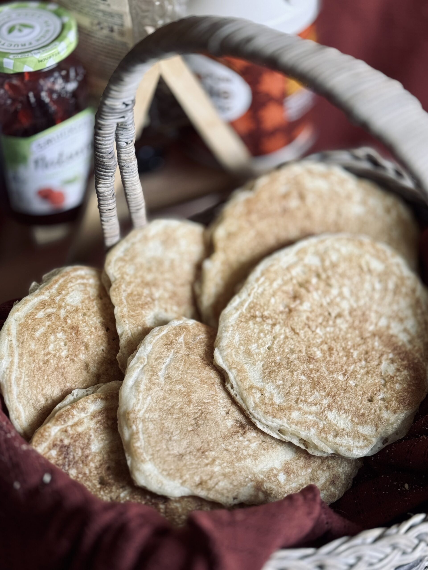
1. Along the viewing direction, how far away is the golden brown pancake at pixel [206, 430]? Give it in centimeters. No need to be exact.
Around 34cm.
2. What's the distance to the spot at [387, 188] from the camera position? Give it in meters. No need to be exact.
Estimated at 0.45m.
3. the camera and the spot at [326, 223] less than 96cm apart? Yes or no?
Yes
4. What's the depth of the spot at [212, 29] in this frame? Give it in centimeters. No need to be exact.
Estimated at 32cm.
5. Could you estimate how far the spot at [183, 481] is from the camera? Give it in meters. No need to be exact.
Somewhere near 0.33m.
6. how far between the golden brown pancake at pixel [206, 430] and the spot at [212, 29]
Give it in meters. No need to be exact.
Straight line: 0.17m.
